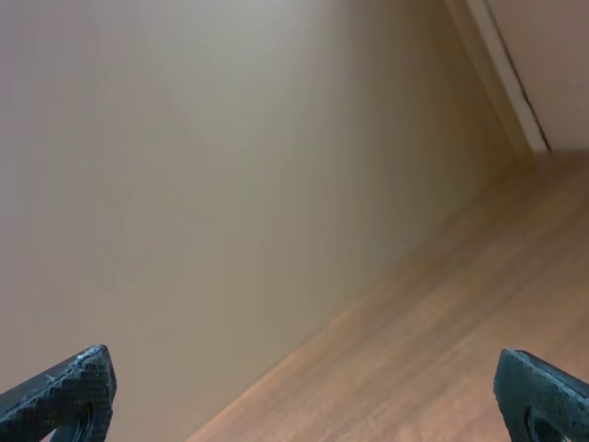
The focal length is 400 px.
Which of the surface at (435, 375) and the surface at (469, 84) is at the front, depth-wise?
The surface at (435, 375).
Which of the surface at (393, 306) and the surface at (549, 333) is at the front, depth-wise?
The surface at (549, 333).
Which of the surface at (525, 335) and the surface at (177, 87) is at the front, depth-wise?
The surface at (525, 335).
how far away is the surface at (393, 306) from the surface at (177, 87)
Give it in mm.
452 millimeters.
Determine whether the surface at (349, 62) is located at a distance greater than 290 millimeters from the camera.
Yes.
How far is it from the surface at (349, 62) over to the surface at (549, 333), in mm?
467 millimeters.
